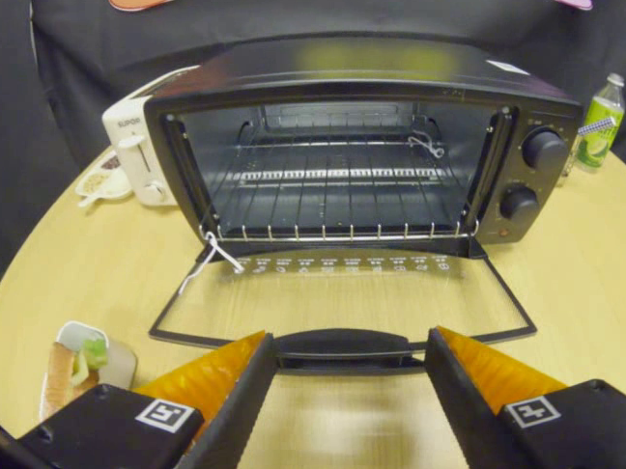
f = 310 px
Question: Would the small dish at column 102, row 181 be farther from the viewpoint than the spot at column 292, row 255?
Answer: yes

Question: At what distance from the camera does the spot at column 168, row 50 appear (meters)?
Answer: about 0.484 m

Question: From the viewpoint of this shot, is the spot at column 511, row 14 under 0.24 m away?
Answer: no

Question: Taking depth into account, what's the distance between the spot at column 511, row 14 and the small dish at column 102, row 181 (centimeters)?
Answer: about 89.0 cm

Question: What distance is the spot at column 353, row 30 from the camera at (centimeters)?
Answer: about 46.8 cm

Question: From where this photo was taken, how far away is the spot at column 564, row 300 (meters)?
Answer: about 0.215 m

